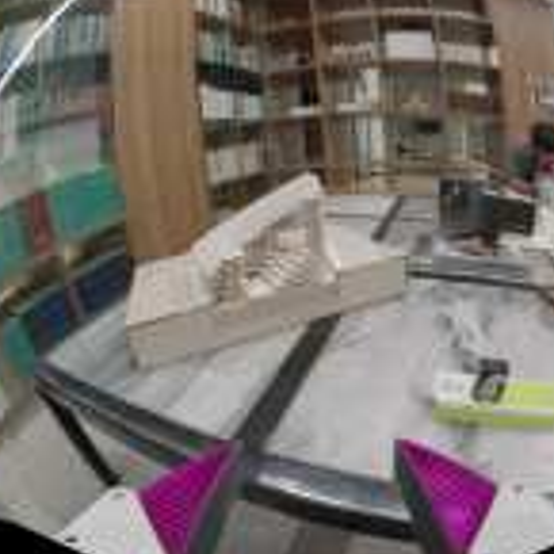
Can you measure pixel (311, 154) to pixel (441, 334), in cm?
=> about 374.4 centimetres
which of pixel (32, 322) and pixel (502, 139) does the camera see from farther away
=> pixel (502, 139)
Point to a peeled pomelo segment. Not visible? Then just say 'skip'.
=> skip
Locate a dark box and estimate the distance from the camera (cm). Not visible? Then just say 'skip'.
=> (468, 212), 91.2 centimetres
